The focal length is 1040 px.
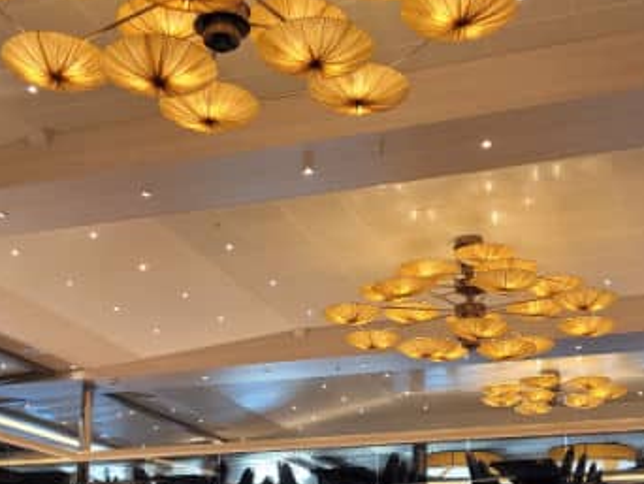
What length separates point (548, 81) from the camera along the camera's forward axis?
8475mm

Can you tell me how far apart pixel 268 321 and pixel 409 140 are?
7.34 m

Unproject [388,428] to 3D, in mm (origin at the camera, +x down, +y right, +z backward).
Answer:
(4186, 1502, -23116)

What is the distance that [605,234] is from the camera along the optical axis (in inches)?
496

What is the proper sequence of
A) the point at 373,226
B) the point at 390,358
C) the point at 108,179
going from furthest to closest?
the point at 390,358, the point at 373,226, the point at 108,179

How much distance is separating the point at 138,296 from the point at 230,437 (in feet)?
31.5

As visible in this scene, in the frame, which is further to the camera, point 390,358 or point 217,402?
point 217,402

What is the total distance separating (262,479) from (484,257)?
6.32 meters

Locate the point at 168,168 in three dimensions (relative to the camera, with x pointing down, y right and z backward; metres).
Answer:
(-0.64, -1.38, -9.51)

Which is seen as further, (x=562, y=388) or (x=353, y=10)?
(x=562, y=388)

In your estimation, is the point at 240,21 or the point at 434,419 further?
the point at 434,419

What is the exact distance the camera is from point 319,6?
5.58 meters

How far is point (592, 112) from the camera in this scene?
27.7 feet

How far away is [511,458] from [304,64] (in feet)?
31.2

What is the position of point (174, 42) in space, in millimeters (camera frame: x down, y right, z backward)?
(-999, -748, -5431)

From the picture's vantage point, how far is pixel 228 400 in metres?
20.4

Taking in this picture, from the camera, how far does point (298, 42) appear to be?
5273 millimetres

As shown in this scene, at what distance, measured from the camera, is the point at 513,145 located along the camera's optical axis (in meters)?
9.00

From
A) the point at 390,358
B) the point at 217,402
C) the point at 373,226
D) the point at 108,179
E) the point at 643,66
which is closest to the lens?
the point at 643,66

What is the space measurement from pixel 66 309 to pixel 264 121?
22.8 ft

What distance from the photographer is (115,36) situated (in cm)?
860

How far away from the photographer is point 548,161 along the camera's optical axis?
9983mm

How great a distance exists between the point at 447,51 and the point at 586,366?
456 inches
